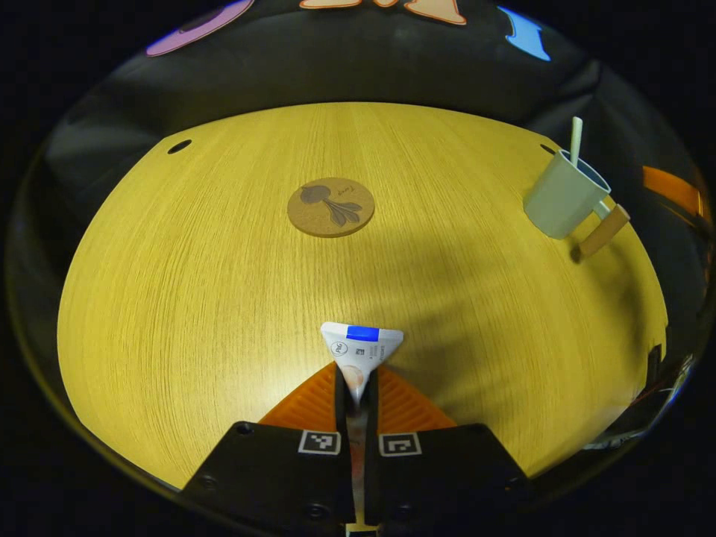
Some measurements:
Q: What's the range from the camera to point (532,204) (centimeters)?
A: 22.4
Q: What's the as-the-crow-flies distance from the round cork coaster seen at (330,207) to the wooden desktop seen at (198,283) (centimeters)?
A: 14.8
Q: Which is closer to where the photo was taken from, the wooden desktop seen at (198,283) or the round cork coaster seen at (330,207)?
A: wooden desktop
